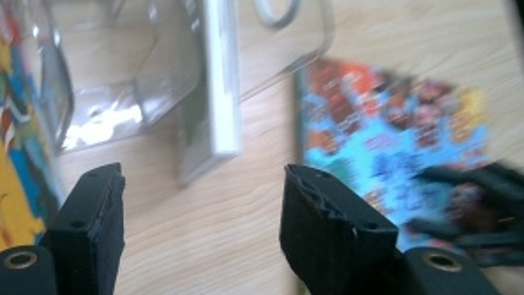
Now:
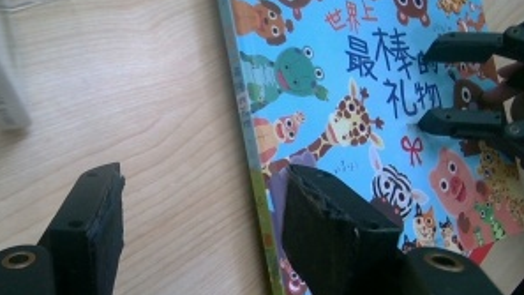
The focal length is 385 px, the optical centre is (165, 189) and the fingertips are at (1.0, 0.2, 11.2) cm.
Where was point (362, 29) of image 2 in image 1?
[387, 151]
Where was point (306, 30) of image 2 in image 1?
[350, 149]
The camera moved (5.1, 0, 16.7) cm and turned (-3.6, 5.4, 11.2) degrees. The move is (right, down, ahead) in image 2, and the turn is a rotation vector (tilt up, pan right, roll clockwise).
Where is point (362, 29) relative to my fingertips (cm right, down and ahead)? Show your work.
Match in image 1: (387, 151)
Lens distortion: small
Without the rotation = (387, 151) rotated by (3.6, -5.4, -11.2) degrees = (330, 91)
Parallax in y = 91 − 29 = 62 px
Pixels from centre = 91 − 189 = -98 px
Depth = (focal length × move down − pixels from centre × move ahead) / parallax = (385 × 0 − (-98) × 16.7) / 62 = (0 − (-1636.6)) / 62 = 1636.6 / 62 = 26.4 cm
Right of the camera ≈ 13.6 cm
Down from the camera ≈ -11.1 cm
From the fingertips = (right, down, depth) − fingertips = (13.6, -11.1, 26.4) − (1.0, 0.2, 11.2) = (12.6, -11.3, 15.2) cm
Would closing now pinch that exact spot? no
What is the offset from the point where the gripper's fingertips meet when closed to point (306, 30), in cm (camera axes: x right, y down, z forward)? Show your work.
Match in image 1: (350, 149)
Lens distortion: small
Without the rotation = (350, 149) rotated by (3.6, -5.4, -11.2) degrees = (296, 96)
Parallax in y = 96 − 30 = 66 px
Pixels from centre = 96 − 189 = -93 px
Depth = (focal length × move down − pixels from centre × move ahead) / parallax = (385 × 0 − (-93) × 16.7) / 66 = (0 − (-1553.1)) / 66 = 1553.1 / 66 = 23.5 cm
Right of the camera = (x − centre x) × depth / focal length = (306 − 165) × 23.5 / 385 = 8.6 cm
Down from the camera = (y − centre y) × depth / focal length = (30 − 189) × 23.5 / 385 = -9.7 cm
From the fingertips = (right, down, depth) − fingertips = (8.6, -9.7, 23.5) − (1.0, 0.2, 11.2) = (7.6, -9.9, 12.3) cm
Would closing now pinch that exact spot? no
